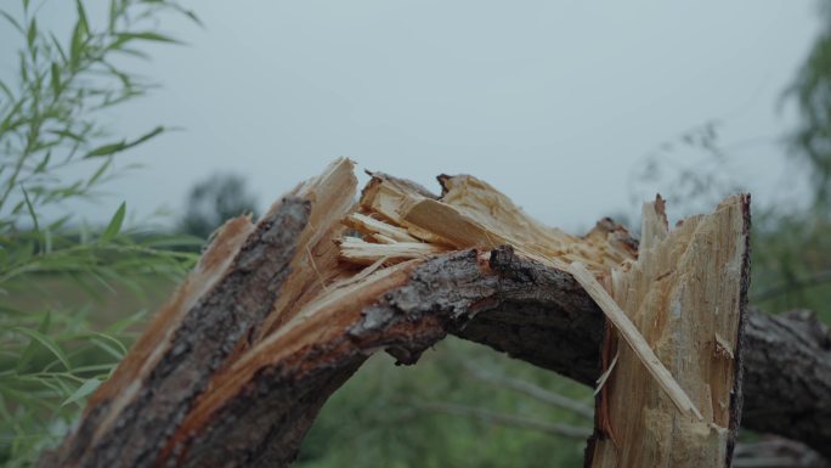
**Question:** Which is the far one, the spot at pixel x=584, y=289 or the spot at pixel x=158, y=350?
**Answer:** The spot at pixel x=584, y=289

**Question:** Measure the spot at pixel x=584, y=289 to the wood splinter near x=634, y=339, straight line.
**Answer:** Roughly 9.1 centimeters

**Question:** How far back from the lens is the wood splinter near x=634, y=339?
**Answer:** Roughly 112.1 centimeters

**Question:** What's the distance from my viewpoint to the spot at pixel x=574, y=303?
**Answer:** Roughly 119.8 centimeters

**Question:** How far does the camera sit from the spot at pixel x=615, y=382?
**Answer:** Roughly 117.9 centimeters

